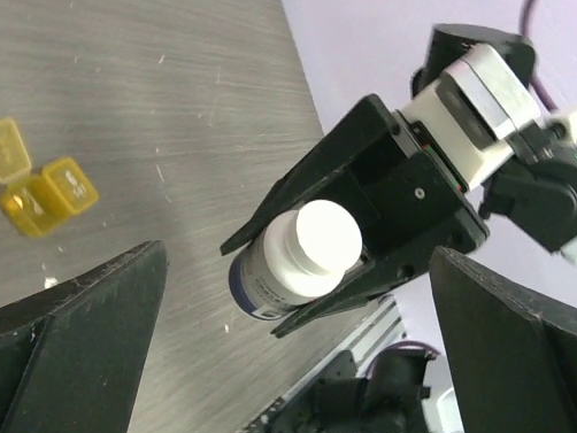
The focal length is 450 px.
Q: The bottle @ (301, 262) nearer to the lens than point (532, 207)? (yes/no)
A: Yes
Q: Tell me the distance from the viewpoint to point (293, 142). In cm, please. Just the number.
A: 67.3
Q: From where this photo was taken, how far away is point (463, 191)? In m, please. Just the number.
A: 0.246
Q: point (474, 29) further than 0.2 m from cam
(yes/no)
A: Yes
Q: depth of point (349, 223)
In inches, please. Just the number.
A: 9.3
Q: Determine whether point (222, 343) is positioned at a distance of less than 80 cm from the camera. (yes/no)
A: Yes
